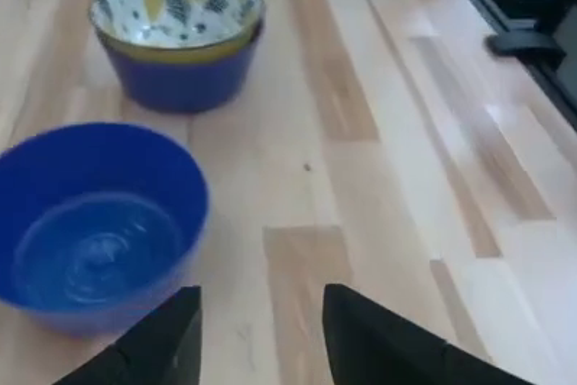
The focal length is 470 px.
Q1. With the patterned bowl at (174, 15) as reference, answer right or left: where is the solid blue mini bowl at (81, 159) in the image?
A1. left

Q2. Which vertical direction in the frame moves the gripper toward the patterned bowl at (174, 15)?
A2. up

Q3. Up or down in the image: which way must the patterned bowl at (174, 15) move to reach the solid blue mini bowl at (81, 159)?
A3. down

